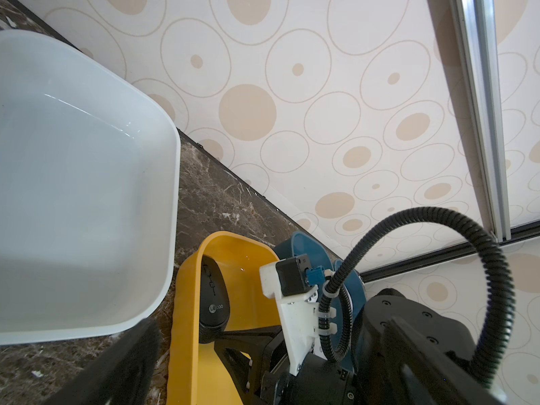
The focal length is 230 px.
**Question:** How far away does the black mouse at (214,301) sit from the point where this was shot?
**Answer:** 28.0 cm

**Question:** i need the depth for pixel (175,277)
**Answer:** 28.6 cm

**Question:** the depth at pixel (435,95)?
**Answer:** 39.3 cm

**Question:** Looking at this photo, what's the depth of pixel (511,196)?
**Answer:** 57.7 cm

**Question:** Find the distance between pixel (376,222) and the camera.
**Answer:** 67.0 cm

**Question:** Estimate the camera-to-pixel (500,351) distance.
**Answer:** 8.9 cm

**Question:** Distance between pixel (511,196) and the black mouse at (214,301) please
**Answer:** 75.5 cm

